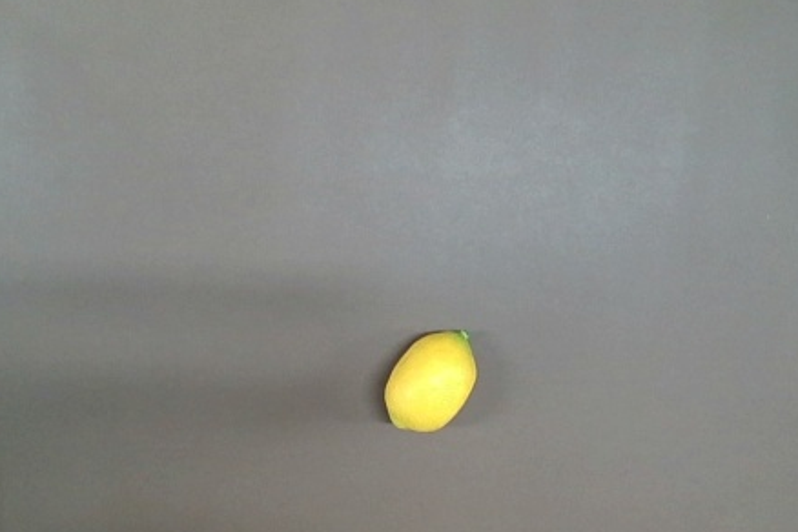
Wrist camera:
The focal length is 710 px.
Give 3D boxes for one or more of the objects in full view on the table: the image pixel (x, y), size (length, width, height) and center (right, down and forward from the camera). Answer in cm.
- yellow lemon: [434, 379]; [7.2, 6.7, 5.6]; [2.5, 8.7, 55.9] cm

